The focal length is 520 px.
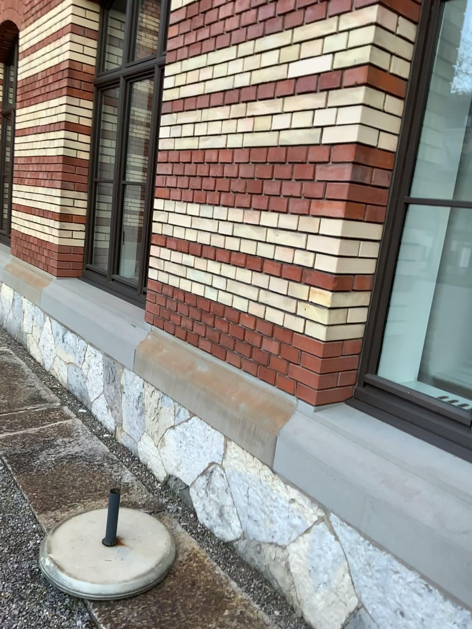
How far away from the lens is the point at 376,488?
1.79m

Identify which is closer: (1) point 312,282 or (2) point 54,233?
(1) point 312,282

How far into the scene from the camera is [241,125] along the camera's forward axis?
2502 millimetres

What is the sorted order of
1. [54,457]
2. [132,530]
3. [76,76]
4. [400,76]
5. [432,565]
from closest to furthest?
[432,565], [400,76], [132,530], [54,457], [76,76]

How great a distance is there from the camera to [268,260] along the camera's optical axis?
7.82 feet

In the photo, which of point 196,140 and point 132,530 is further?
point 196,140

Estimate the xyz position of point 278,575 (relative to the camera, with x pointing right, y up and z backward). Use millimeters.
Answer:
(185, -1158, -2252)

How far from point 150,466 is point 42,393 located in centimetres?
139

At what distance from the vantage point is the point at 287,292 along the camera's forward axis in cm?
229

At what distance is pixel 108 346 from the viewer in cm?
365

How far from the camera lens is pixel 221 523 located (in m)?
2.57

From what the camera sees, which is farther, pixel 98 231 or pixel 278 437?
pixel 98 231

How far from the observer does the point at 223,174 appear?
263cm

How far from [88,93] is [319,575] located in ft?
13.6

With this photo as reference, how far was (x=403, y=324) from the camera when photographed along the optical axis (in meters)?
2.51

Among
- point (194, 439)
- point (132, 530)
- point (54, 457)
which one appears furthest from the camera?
point (54, 457)

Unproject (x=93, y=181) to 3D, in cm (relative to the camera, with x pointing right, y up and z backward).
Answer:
(-129, 114, -473)

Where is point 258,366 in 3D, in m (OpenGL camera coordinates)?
(0.11, -0.28, -2.46)

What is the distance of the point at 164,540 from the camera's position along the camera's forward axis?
238cm

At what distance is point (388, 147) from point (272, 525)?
1643 millimetres

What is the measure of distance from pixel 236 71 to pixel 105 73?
7.60 feet

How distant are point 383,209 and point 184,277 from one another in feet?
4.17

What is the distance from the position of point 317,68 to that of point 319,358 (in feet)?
3.88
